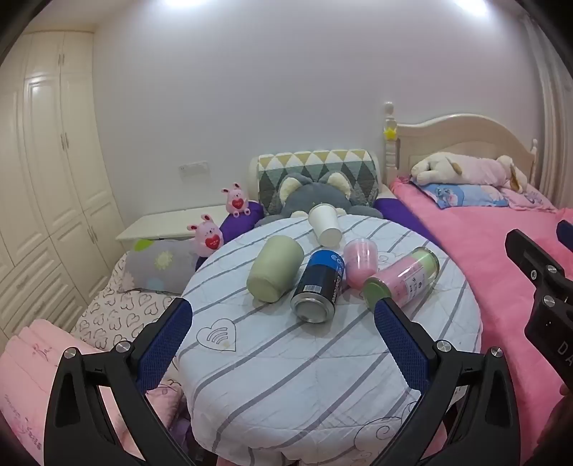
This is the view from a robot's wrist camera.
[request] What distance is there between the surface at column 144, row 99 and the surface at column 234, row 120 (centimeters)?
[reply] 73.0 centimeters
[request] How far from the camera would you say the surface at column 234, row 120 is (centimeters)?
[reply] 118.1 centimeters
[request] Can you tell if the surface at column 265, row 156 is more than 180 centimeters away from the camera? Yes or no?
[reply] no
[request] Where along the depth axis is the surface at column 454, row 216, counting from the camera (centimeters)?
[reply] 77.6 centimeters
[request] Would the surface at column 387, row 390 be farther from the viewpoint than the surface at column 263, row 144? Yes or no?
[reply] no
